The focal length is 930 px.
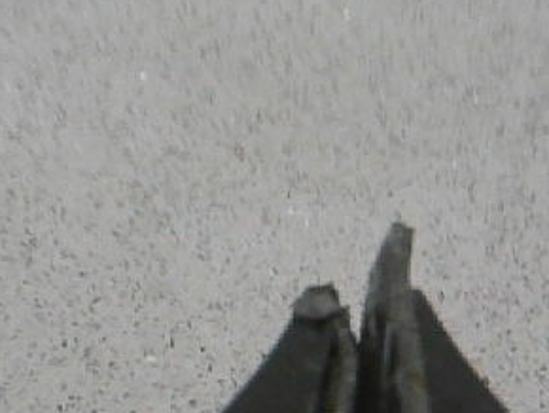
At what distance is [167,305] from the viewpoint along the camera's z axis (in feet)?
1.146

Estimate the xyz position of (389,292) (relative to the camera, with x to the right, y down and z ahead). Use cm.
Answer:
(1.4, 1.1, 11.7)

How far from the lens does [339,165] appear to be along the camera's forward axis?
38.2 cm

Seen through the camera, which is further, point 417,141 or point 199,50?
point 199,50

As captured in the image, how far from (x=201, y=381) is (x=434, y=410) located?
0.820 feet

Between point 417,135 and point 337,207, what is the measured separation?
5.0 cm

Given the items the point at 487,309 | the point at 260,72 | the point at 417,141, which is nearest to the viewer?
the point at 487,309

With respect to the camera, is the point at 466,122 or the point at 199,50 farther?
the point at 199,50

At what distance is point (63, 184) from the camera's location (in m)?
0.388

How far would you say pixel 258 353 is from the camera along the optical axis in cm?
33.5

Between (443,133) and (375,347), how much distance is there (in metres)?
0.287

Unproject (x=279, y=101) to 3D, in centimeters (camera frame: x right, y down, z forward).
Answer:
(0.2, -4.6, 40.7)

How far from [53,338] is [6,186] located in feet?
0.251

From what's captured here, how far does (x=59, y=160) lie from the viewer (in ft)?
1.299

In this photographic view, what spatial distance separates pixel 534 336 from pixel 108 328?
0.501 ft

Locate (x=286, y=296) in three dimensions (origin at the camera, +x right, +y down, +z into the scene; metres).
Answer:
(0.005, 0.033, 0.347)

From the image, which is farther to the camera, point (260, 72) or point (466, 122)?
point (260, 72)

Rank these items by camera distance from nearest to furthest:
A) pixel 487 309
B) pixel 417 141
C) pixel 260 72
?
pixel 487 309 → pixel 417 141 → pixel 260 72

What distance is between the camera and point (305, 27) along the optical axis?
43.4 centimetres

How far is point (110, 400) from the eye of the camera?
0.329m

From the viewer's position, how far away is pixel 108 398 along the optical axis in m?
0.330

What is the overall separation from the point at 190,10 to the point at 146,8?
0.83 inches

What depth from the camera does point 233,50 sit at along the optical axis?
42.8 centimetres
